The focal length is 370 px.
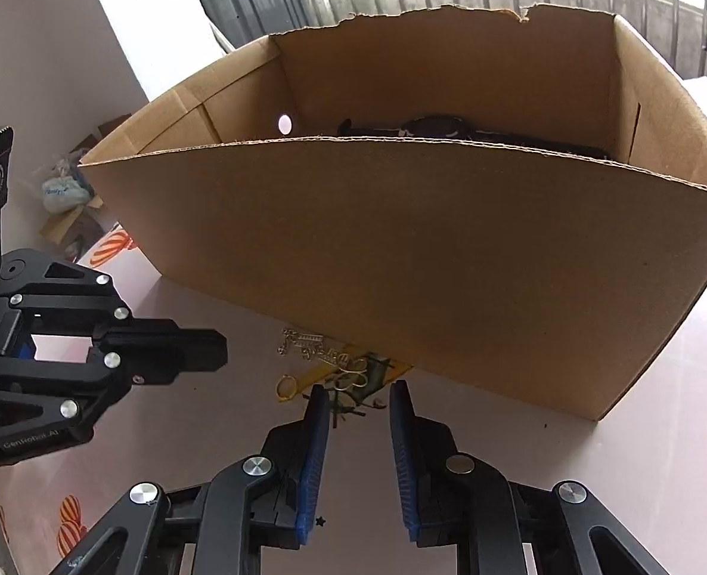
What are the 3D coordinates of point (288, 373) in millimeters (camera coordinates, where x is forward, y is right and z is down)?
(178, -32, 43)

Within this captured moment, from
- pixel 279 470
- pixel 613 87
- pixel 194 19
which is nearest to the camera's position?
pixel 279 470

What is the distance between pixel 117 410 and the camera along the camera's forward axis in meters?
0.187

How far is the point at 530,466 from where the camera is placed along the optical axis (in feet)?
0.396

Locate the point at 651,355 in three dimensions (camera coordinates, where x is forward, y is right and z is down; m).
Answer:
(0.079, 0.086, 0.018)

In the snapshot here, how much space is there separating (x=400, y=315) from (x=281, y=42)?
277 millimetres

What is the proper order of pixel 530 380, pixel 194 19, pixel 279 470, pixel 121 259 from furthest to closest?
pixel 194 19
pixel 121 259
pixel 530 380
pixel 279 470

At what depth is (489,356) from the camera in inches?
4.92

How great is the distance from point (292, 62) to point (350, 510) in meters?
0.330

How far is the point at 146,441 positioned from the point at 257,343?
0.088 m

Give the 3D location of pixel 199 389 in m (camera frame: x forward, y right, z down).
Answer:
(0.183, -0.085, 0.055)

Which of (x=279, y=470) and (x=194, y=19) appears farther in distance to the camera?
(x=194, y=19)

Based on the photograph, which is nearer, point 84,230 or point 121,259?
point 121,259

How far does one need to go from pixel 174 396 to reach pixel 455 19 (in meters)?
0.293

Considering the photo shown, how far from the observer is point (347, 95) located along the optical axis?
28.0cm

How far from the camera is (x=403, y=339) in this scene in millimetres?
146

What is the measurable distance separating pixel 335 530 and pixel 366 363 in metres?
0.079

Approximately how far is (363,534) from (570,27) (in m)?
0.301

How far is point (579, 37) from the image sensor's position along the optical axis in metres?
0.163

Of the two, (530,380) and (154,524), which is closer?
(154,524)

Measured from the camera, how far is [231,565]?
47 mm

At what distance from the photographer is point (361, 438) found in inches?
5.86

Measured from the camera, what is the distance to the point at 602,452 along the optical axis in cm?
11.1
